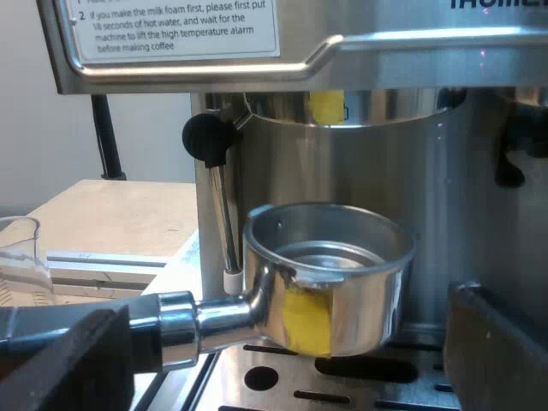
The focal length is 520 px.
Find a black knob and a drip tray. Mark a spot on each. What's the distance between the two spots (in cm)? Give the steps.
Black knob: at (208, 137), depth: about 29.3 cm
Drip tray: at (261, 377), depth: about 29.3 cm
Offset across the image: about 13.7 cm
Depth offset = 29.3 - 29.3 = 0.0 cm
Total distance = sqrt(offset across the image^2 + depth offset^2) = sqrt(13.7^2 + 0.0^2) = 13.7 cm
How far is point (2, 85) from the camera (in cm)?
118.1
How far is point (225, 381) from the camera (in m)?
0.290
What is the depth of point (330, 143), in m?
0.295
